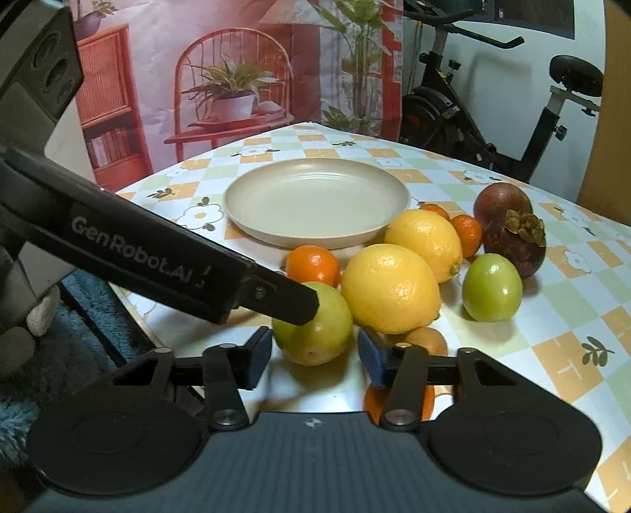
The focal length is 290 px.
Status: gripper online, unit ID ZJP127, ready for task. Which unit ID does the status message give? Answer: The status message gives the unit ID as ZJP127.
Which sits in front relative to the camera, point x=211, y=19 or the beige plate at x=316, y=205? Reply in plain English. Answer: Should be the beige plate at x=316, y=205.
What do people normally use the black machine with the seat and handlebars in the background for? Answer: It is normally used for indoor cycling exercise.
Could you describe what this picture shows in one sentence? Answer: A black robotic gripper reaches toward assorted fruit beside an empty beige plate on a table with a checked floral cloth, with a printed backdrop and an exercise bike behind.
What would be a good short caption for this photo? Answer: Robot gripper reaching for fruit
